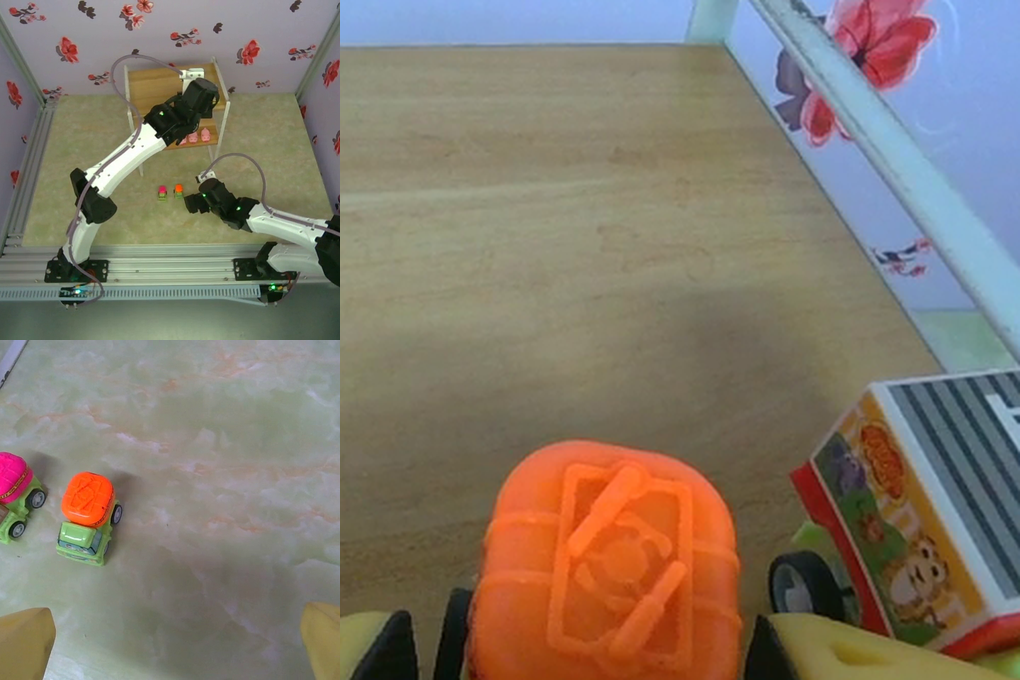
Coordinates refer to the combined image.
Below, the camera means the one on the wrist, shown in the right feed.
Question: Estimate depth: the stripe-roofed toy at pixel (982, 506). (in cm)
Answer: about 8.5 cm

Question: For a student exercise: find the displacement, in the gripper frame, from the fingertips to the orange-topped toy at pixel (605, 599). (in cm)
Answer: 0.2 cm to the right, 1.8 cm up, 1.7 cm back

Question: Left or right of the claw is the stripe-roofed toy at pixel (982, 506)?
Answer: right

